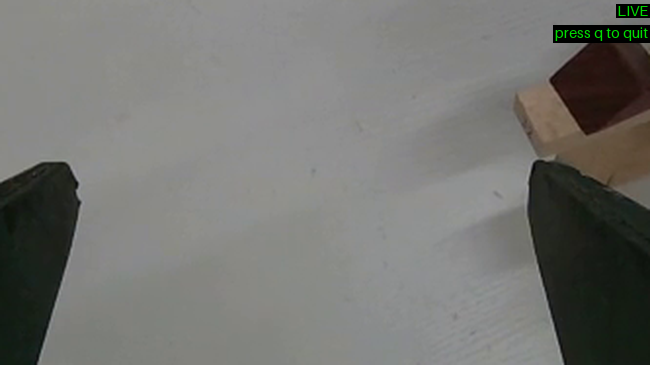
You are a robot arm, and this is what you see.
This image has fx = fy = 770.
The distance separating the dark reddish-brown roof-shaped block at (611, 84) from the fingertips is eighteen centimetres.
